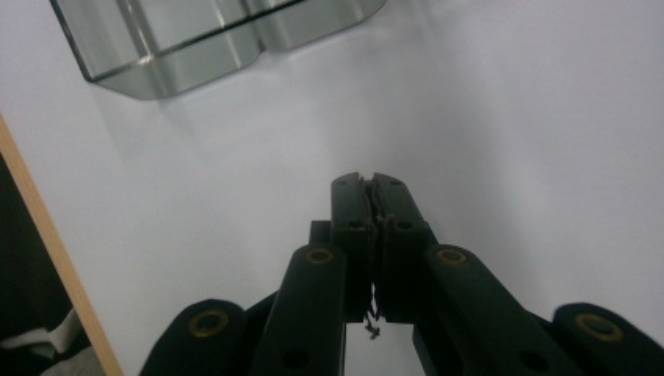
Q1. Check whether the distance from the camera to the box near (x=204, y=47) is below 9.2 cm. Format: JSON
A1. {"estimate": false}

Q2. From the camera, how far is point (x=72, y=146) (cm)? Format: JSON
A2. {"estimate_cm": 16.1}

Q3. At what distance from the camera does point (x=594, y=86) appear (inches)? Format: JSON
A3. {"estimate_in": 6.8}

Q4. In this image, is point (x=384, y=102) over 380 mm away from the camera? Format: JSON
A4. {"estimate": false}

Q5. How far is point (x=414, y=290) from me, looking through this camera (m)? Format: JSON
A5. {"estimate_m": 0.081}

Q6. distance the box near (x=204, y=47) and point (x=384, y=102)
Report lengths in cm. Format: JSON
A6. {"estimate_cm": 8.5}

